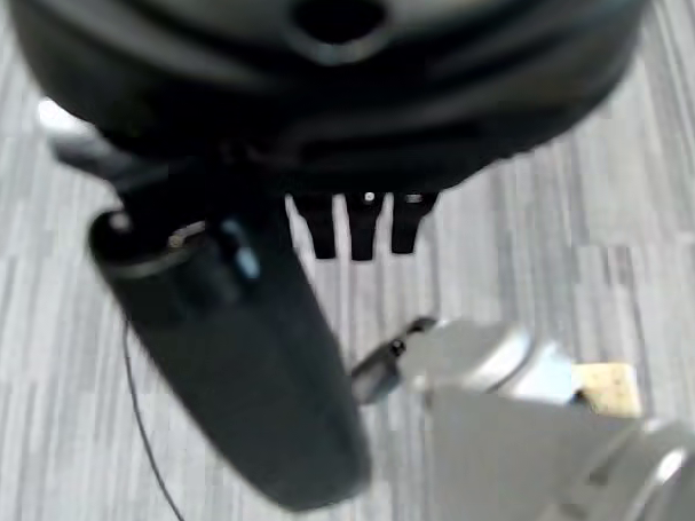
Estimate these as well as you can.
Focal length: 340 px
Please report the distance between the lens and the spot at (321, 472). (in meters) I'd estimate 0.086 m.
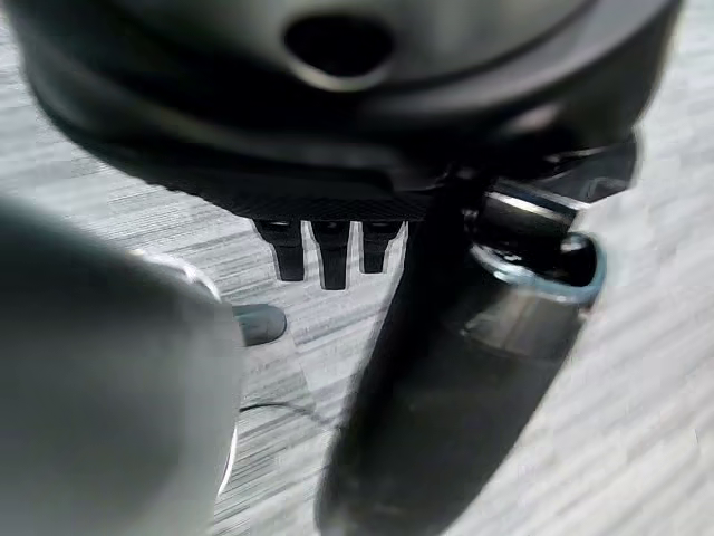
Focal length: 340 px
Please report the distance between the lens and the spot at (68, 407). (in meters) I'd estimate 0.106 m.
